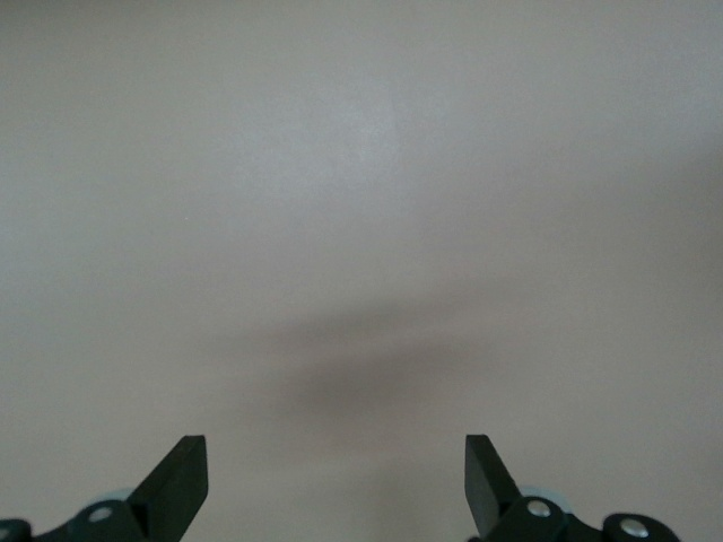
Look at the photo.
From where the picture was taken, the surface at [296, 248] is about fifty-four centimetres away.
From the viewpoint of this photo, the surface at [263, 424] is fifty-seven centimetres away.
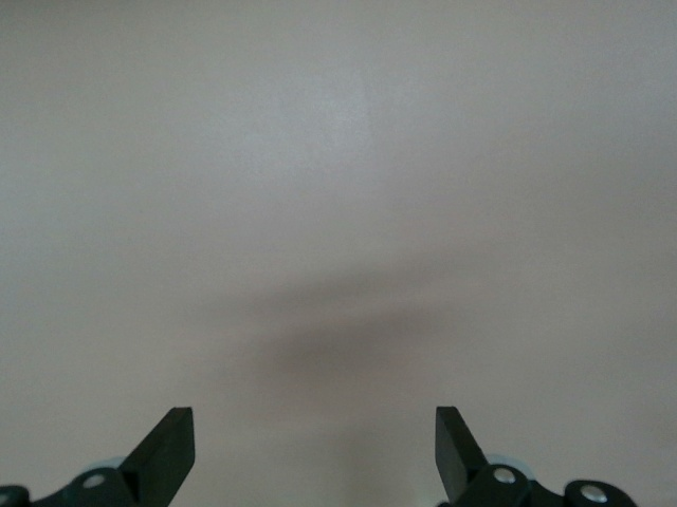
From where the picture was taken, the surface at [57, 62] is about fifty centimetres away.
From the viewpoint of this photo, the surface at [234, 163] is fifty-three centimetres away.
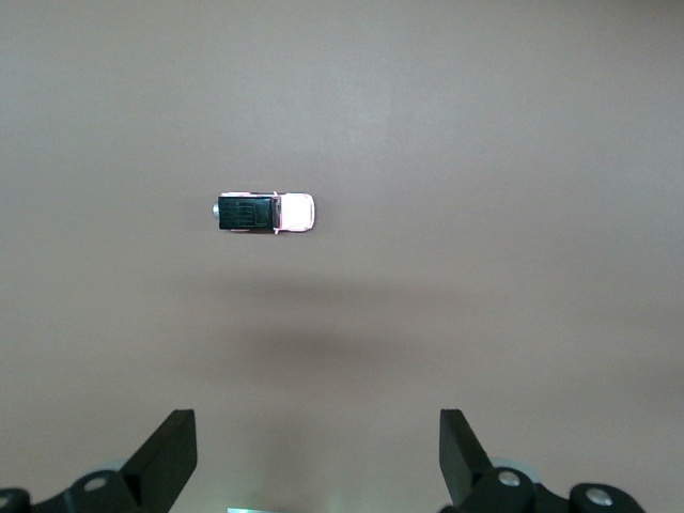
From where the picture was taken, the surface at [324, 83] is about fifty-five centimetres away.
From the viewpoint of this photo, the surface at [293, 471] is sixty-five centimetres away.
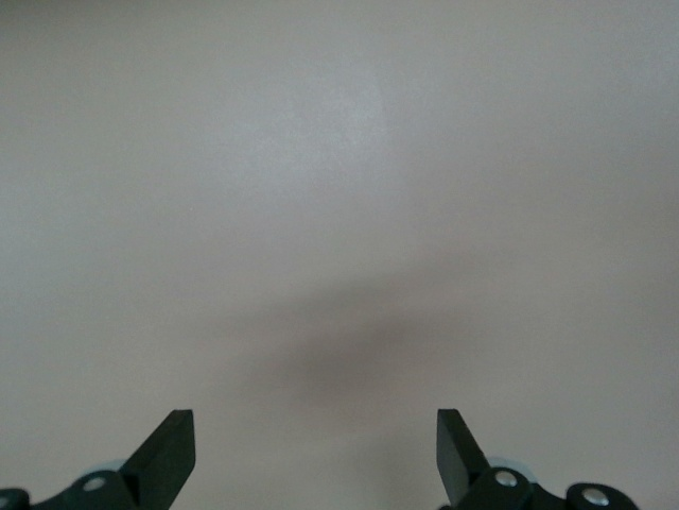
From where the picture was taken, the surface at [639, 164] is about fifty-two centimetres away.
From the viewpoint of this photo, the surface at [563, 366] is fifty-seven centimetres away.
